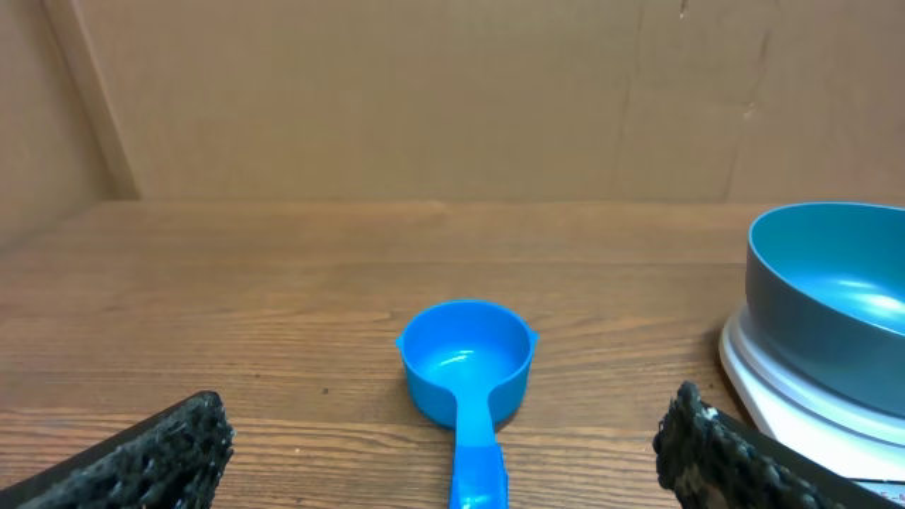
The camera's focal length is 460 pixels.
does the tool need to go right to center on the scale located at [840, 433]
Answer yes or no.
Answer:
Yes.
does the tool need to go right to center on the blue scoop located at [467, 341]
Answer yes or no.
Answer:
Yes.
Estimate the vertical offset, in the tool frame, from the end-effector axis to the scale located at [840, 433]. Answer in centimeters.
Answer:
13.3 down
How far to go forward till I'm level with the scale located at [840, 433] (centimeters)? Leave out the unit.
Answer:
11.8
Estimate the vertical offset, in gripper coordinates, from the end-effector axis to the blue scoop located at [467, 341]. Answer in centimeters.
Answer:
13.8 down
